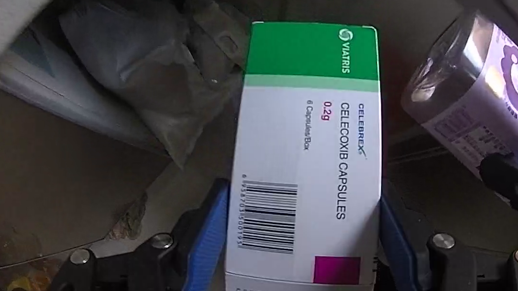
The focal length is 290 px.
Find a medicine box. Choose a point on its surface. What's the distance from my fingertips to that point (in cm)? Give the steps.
Where the fingertips would meet: at (299, 182), depth: about 13.1 cm
Medicine box: at (308, 168), depth: about 9.8 cm
Forward = object depth - fingertip depth = 9.8 - 13.1 = -3.3 cm
Right of the fingertips: about 0.3 cm
Down from the fingertips: about -1.3 cm
Distance = sqrt(forward^2 + right^2 + down^2) = sqrt((-3.3)^2 + 0.3^2 + (-1.3)^2) = 3.6 cm
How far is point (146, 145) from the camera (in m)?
0.555
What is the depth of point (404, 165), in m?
0.626
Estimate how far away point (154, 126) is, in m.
0.641
